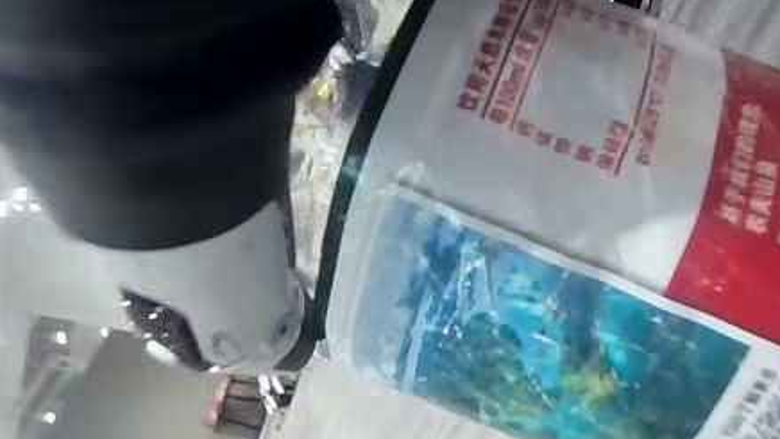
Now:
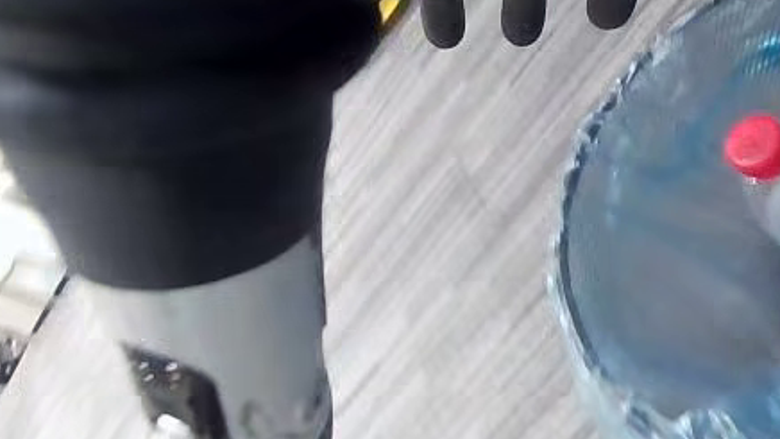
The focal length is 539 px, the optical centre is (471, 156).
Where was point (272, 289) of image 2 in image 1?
on the gripper
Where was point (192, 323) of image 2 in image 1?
on the gripper
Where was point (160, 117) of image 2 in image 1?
on the gripper
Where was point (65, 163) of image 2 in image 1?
on the gripper
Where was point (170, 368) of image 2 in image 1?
on the gripper
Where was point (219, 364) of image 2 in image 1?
on the gripper
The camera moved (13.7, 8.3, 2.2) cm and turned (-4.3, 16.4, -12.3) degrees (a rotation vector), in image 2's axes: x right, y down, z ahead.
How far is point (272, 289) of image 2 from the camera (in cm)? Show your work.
In image 1: it moves with the camera, so can't triangulate
Estimated depth ≈ 6.9 cm
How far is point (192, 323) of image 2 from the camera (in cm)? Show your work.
In image 1: it moves with the camera, so can't triangulate
Estimated depth ≈ 6.6 cm
